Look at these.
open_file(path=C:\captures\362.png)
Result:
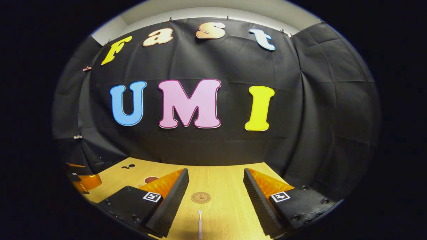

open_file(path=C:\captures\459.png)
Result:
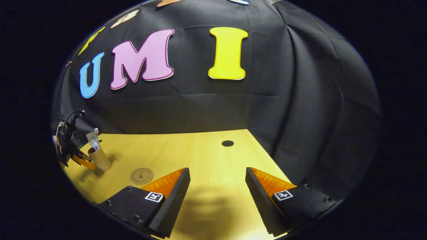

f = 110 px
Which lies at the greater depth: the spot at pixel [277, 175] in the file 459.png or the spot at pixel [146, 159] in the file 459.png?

The spot at pixel [146, 159] in the file 459.png, by depth.

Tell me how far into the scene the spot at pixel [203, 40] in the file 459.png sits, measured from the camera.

It's about 36.3 centimeters away.

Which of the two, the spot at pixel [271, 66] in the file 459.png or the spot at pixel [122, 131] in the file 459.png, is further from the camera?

The spot at pixel [122, 131] in the file 459.png is further away.

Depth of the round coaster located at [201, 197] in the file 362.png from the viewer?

About 38.1 centimeters from the camera.

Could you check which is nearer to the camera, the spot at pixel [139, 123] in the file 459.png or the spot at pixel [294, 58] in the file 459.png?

That would be the spot at pixel [294, 58] in the file 459.png.

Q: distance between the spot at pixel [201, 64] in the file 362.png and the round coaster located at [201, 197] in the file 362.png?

About 78.6 centimeters, straight-line.

